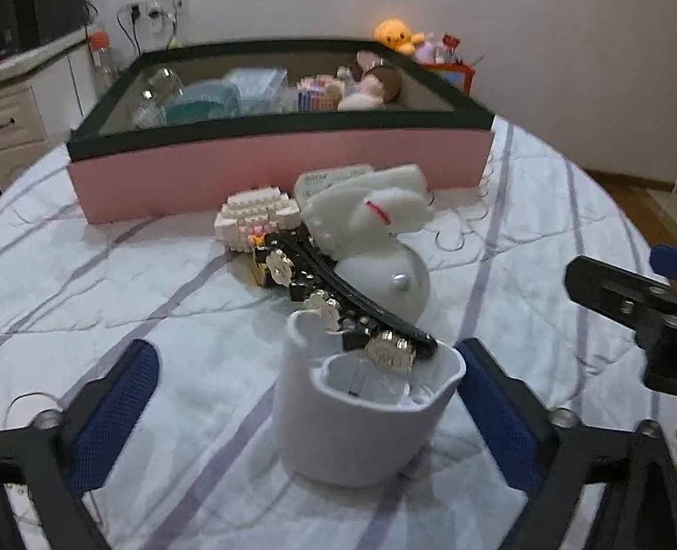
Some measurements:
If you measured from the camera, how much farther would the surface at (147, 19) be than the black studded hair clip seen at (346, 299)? Roughly 825 mm.
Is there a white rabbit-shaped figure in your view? Yes, a white rabbit-shaped figure is there.
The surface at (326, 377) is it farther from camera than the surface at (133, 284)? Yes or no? No.
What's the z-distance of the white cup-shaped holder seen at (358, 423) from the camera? Roughly 92 mm.
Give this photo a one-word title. Trinkets
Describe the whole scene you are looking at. You are looking at a table with a quilted white cover marked by purple stripes. A white rabbit figure, a small white container and a black decorated accessory are near the middle, with your dark gripper fingers around them. Behind them is a pink box with a dark rim holding assorted small items, and some colourful toys sit further back.
